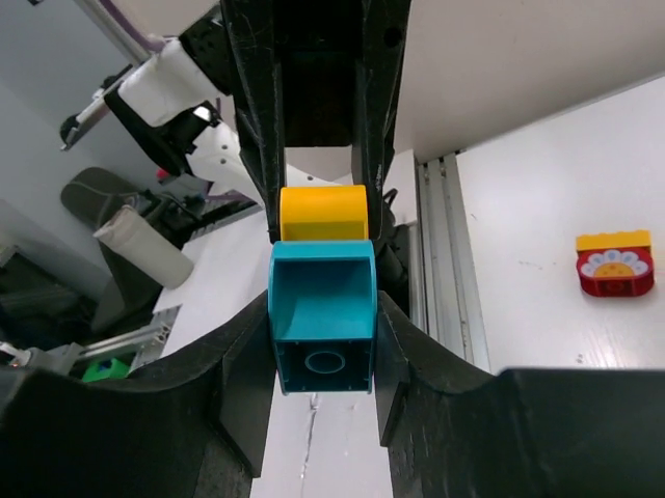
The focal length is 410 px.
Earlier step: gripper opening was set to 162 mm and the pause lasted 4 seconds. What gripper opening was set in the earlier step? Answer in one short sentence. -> The gripper opening was set to 162 mm.
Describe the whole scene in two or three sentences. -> Toy blocks are held between dark gripper parts above a white work surface, and another block rests on the surface to the right. A white and black robot arm and assorted equipment are visible in the background on the left.
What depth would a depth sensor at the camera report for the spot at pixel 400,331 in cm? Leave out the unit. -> 10.0
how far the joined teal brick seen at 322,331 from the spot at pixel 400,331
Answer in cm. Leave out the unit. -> 2.9
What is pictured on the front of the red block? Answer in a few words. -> A flower with white petals
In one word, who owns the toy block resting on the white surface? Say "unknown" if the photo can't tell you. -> Unknown
